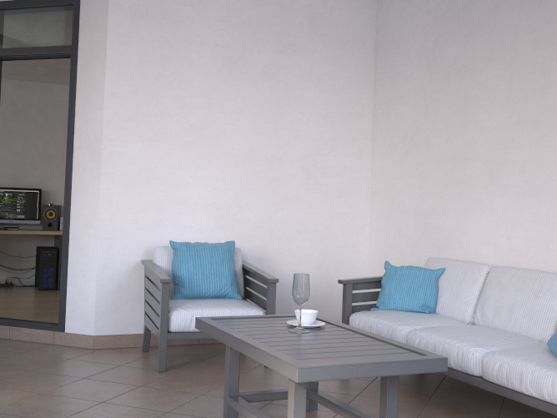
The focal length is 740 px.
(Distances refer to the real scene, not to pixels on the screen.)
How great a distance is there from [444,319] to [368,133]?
7.02 feet

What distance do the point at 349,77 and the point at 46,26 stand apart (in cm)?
247

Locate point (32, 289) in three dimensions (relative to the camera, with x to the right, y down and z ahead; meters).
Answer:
(-3.14, 1.02, 9.51)

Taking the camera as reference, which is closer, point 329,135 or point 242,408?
point 242,408

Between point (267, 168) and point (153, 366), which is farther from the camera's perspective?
point (267, 168)

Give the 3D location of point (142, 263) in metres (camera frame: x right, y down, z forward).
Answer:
(-1.00, 0.39, 5.43)

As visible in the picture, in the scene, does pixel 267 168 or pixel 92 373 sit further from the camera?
pixel 267 168

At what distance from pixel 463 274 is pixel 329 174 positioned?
1.70 meters

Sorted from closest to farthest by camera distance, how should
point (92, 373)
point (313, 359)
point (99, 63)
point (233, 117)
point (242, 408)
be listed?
point (313, 359)
point (242, 408)
point (92, 373)
point (99, 63)
point (233, 117)

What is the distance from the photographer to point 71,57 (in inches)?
216

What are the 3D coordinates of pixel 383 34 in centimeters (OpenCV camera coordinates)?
(89, -148, 622)

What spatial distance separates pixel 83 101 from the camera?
5448mm

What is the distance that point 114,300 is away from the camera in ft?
17.9

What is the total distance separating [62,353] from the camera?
17.2 feet

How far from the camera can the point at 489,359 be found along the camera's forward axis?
373 centimetres

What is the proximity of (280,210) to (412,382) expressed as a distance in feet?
6.10

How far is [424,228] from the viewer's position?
562cm

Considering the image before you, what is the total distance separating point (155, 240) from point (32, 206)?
4695mm

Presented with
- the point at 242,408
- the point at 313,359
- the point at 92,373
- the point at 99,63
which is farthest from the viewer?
the point at 99,63

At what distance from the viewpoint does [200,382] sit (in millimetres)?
4536

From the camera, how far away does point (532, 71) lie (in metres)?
4.61

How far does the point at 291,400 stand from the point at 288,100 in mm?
3321

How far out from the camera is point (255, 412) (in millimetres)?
3527
